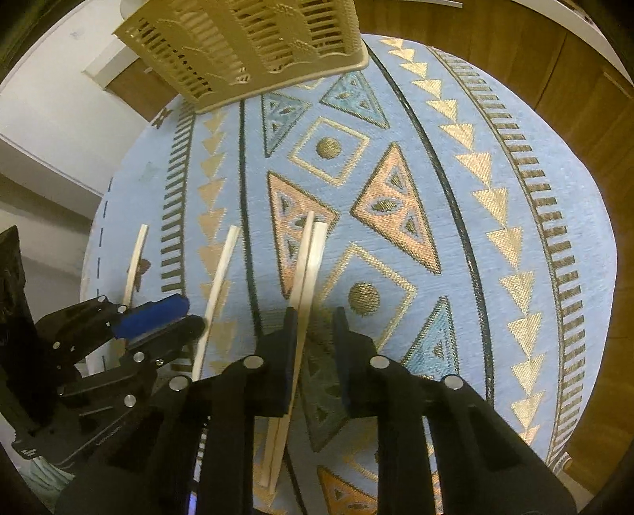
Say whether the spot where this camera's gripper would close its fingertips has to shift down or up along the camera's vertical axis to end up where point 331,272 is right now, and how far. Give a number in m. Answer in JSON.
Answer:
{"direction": "up", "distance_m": 0.028}

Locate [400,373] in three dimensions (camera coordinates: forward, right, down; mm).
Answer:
(74, 29, 40)

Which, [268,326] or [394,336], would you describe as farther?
[268,326]

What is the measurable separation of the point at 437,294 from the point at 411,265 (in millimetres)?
23

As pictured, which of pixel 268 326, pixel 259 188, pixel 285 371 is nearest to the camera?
pixel 285 371

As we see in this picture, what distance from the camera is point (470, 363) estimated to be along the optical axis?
0.108m

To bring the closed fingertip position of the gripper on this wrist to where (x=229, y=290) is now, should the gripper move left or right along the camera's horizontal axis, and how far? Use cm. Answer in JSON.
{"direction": "left", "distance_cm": 5.9}

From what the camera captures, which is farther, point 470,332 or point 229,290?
point 229,290

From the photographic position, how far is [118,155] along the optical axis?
43.6 cm

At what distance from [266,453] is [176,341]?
0.099 meters

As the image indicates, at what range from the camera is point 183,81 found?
6.39 inches

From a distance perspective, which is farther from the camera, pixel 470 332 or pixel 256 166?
pixel 256 166

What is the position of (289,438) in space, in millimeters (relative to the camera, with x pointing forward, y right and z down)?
(126, -17, 117)

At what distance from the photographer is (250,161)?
0.569 ft

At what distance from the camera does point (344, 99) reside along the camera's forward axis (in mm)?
163

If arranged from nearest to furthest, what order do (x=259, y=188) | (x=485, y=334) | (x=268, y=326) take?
(x=485, y=334), (x=268, y=326), (x=259, y=188)

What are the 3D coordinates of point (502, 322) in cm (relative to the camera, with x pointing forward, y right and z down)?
(10.7, 10.9, 3.7)

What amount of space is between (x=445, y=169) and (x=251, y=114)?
16.8 centimetres

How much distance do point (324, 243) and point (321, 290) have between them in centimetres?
2.8

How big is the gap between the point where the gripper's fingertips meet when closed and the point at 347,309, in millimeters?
19

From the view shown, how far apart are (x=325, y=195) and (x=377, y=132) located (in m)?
0.060

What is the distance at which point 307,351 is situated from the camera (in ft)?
0.443

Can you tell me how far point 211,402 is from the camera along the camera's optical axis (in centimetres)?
6.5

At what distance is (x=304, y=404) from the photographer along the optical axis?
12.9 centimetres

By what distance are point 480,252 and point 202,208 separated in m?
0.199

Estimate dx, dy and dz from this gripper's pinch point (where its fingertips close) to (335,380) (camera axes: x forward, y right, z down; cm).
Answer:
(-0.2, 1.0, 3.4)

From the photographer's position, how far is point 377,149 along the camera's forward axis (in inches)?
5.81
